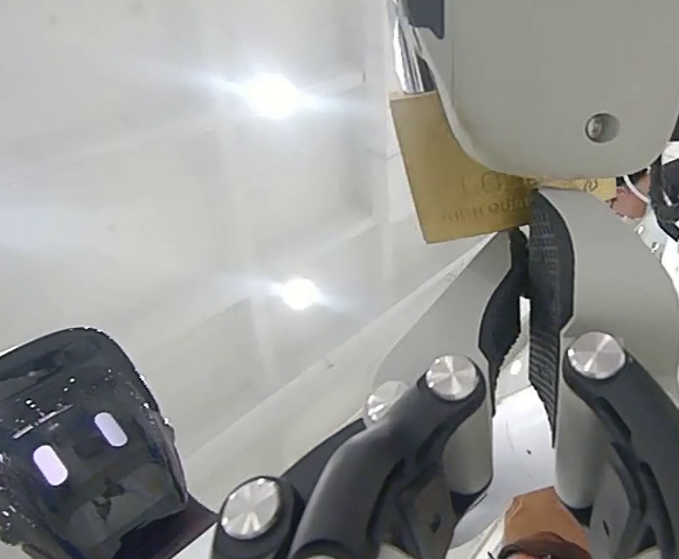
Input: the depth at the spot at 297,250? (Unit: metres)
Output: 4.3 meters
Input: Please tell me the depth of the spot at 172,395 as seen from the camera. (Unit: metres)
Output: 4.1 meters
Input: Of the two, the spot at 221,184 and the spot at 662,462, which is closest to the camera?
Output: the spot at 662,462
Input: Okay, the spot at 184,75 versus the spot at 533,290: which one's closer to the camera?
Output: the spot at 533,290
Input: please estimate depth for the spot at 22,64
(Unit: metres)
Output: 3.0 meters
